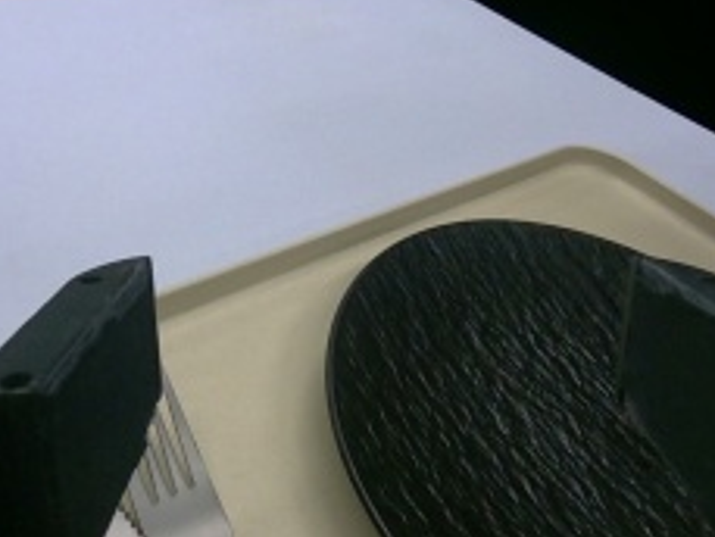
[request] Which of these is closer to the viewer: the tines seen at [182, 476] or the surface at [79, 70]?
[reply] tines seen at [182, 476]
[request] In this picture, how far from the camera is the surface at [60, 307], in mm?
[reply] 80
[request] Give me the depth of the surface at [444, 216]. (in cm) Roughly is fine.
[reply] 36
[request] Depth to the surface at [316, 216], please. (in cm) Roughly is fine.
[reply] 34
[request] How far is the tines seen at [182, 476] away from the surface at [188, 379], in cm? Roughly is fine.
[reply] 4
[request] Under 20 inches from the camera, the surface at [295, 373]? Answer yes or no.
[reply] Yes.
